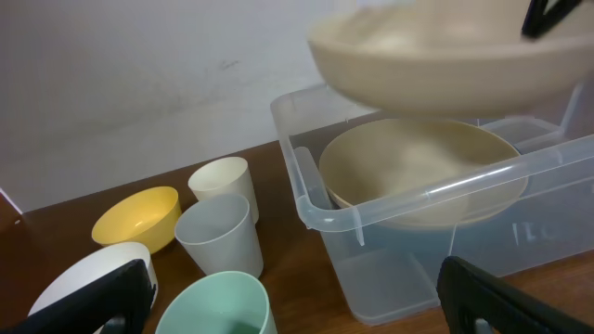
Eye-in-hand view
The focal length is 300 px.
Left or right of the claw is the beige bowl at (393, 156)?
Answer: Right
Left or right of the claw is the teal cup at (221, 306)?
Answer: Left
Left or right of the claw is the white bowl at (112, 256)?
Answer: Left
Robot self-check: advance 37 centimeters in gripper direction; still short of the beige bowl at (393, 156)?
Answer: No
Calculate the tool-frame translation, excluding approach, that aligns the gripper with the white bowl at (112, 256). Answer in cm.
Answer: Left: 22.1 centimeters / down: 18.0 centimeters
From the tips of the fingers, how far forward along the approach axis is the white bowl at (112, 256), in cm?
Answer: 20.2 centimeters
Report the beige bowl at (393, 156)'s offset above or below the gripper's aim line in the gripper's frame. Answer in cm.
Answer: Down: 8.8 centimeters
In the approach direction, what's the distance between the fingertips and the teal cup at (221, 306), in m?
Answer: 0.091 meters
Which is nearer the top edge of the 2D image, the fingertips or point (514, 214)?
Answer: Point (514, 214)
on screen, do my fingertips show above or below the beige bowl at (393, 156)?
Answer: Below
